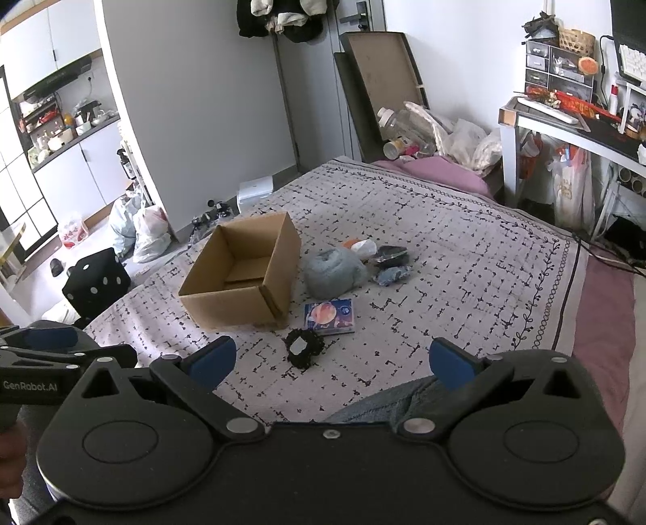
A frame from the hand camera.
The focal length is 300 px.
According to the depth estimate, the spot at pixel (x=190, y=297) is 420 mm from the camera.
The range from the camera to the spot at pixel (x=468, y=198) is 650 mm.
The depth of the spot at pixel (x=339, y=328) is 427 mm.
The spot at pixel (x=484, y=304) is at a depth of 434 mm.
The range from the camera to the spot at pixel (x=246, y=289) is 401 mm.
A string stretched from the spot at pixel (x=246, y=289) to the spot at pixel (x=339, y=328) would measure 143 mm.
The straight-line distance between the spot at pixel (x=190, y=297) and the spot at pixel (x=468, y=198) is 619 mm.
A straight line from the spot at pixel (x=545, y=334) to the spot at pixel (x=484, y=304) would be 116 mm long.
